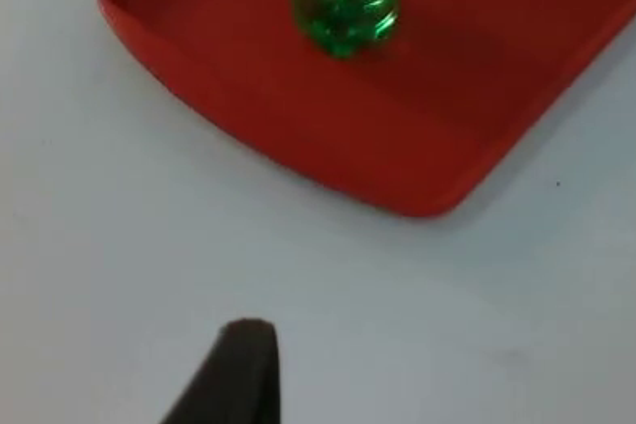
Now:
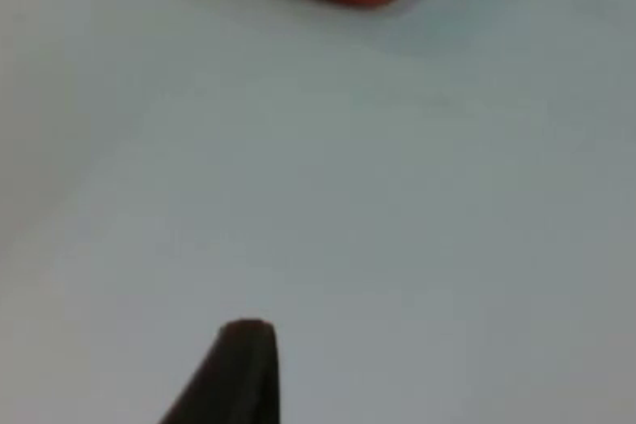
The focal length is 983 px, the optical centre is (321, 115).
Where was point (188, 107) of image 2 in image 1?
hidden
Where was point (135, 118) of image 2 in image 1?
[152, 374]
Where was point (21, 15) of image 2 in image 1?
[26, 222]
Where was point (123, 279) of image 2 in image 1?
out of view
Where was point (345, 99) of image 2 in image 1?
[397, 353]
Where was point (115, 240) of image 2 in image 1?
out of view
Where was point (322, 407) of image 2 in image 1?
out of view
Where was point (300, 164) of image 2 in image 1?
out of view
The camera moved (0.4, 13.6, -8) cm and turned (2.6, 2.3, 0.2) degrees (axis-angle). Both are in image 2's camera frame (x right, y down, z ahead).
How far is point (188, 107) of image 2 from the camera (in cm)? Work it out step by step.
Same point in image 1: hidden, so can't triangulate
Depth ≈ 52.4 cm
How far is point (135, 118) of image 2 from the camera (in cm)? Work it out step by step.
Same point in image 1: (152, 374)
Lens distortion: small
Without the rotation = (152, 374) rotated by (-2.6, -2.3, -0.2) degrees = (110, 425)
Parallax in y = 425 - 118 = 307 px
Pixels from centre = 425 - 115 = 310 px
Depth = (focal length * move down - pixels from centre * move ahead) / parallax = (983 * 13.6 - 310 * (-8)) / 307 = (13368.8 - (-2480)) / 307 = 15848.8 / 307 = 51.6 cm
